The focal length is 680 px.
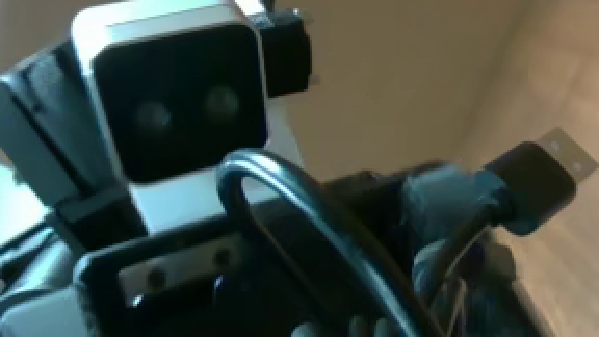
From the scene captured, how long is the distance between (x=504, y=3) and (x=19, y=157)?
681mm

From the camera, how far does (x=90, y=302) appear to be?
0.195 m

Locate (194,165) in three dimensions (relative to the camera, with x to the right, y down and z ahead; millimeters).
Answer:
(-29, 0, 195)

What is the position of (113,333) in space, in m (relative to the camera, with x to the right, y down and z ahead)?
(-0.053, 0.048, 0.199)

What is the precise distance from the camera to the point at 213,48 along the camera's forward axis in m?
0.179

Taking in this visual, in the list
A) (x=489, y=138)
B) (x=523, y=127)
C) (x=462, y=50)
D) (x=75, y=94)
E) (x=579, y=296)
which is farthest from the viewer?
(x=462, y=50)

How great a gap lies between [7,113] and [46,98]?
1.8 cm

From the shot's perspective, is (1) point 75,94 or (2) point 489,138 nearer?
(1) point 75,94

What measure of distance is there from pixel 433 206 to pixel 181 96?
7.5cm

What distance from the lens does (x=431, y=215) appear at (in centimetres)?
19.1

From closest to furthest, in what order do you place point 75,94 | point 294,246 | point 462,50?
1. point 294,246
2. point 75,94
3. point 462,50

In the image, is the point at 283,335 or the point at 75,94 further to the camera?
the point at 75,94

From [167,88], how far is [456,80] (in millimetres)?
712

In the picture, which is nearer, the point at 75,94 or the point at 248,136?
the point at 248,136

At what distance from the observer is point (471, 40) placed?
0.833m

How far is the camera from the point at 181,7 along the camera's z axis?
18.2 centimetres

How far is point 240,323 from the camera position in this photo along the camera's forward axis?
0.672 feet

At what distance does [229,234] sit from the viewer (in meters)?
0.202

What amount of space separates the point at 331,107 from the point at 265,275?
2.223ft

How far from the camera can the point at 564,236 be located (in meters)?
0.494

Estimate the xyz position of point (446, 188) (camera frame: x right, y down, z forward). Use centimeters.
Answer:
(4.3, 0.6, 19.6)

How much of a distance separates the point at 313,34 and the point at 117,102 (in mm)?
690

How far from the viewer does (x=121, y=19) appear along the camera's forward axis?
0.178 meters
